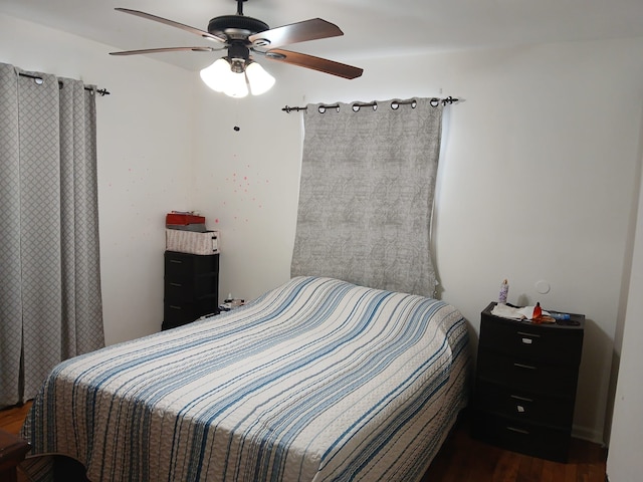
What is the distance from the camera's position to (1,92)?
271 cm

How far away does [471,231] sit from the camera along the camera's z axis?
10.0ft

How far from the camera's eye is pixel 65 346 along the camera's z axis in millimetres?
3158

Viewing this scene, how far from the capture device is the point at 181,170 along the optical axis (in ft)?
13.1

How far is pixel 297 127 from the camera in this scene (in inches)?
142

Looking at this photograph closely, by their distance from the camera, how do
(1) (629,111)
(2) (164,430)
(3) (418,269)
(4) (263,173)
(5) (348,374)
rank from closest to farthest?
(2) (164,430) < (5) (348,374) < (1) (629,111) < (3) (418,269) < (4) (263,173)

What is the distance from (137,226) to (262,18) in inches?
74.5

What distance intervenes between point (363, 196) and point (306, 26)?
162 centimetres

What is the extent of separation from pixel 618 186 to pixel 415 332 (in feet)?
4.63

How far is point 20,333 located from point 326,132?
7.79 ft

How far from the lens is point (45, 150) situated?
2936 mm

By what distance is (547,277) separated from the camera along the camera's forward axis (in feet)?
9.39

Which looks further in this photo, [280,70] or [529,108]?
[280,70]

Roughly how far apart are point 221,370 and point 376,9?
6.19 ft

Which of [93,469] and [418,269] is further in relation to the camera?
[418,269]

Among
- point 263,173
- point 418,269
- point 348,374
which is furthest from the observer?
point 263,173

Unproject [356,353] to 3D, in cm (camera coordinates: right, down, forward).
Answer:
(17, 56, 236)

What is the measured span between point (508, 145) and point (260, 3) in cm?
168

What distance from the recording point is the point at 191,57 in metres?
3.52

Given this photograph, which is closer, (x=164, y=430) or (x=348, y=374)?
(x=164, y=430)

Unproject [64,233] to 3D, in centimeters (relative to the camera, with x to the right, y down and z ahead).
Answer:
(-167, -5, 308)

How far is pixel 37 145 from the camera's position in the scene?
290 cm

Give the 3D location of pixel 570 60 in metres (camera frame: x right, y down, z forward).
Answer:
(1.44, -1.04, 2.75)
